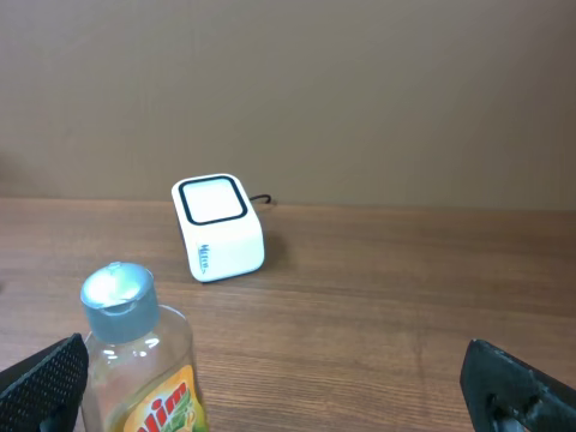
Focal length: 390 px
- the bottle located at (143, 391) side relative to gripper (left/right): left
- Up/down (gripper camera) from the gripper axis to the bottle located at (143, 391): down
